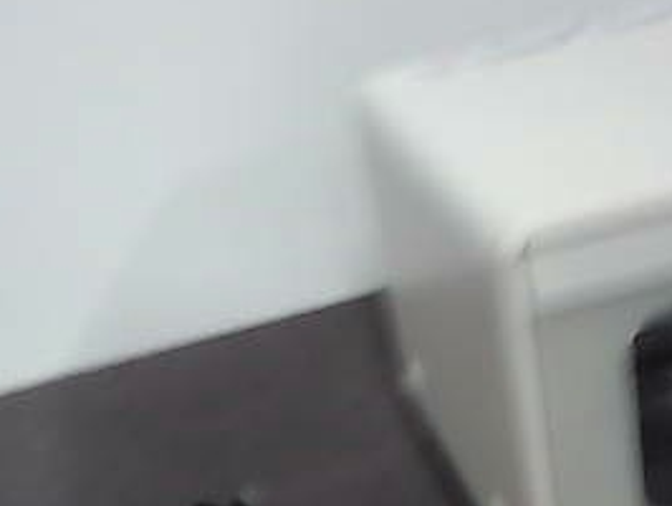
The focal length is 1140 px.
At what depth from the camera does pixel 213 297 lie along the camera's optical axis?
2.558 feet

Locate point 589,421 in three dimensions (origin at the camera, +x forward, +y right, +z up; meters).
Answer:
(0.412, 0.089, -0.059)

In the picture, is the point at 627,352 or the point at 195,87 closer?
the point at 627,352

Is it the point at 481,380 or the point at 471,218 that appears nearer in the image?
the point at 471,218

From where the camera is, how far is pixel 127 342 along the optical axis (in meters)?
0.775

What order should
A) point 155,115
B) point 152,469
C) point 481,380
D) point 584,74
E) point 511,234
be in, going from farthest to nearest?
point 155,115 → point 152,469 → point 584,74 → point 481,380 → point 511,234

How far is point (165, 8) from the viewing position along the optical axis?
699 millimetres

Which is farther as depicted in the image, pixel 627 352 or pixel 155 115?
pixel 155 115

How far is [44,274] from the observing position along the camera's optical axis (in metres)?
0.739

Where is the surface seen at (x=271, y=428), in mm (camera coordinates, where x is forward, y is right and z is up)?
(684, -38, -106)

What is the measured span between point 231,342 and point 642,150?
415mm

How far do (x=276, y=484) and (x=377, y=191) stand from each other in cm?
18.9

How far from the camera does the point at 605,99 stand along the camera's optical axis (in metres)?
0.486

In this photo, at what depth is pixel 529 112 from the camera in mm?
490

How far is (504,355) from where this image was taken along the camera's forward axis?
398 millimetres

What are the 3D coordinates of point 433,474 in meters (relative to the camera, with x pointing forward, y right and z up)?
(0.618, 0.052, -0.119)

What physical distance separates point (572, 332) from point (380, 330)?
383 mm

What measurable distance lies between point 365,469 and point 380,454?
0.016 meters

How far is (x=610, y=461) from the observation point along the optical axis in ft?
1.384

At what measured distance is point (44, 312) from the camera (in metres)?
0.749

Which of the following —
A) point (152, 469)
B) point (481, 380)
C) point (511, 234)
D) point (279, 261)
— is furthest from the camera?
point (279, 261)

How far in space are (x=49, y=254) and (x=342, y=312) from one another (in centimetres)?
20.8

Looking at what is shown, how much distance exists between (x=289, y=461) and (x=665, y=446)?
0.890 feet
